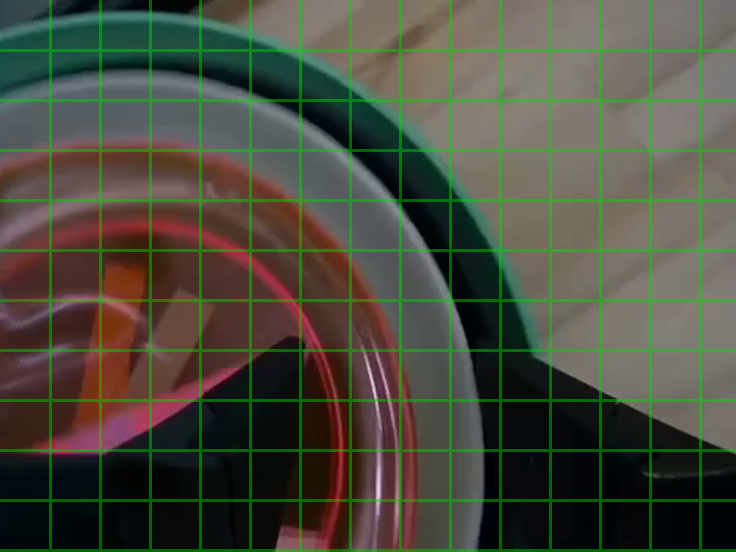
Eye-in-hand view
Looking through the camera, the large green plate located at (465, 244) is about 5 inches away.
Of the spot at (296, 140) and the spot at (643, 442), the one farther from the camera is the spot at (296, 140).
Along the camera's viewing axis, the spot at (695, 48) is 7 inches out.
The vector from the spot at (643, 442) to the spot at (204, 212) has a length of 5 inches.
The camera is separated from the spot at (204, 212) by 6 inches.
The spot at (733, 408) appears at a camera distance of 6 inches.
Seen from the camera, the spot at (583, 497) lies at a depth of 3 inches.
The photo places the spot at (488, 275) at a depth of 5 inches.
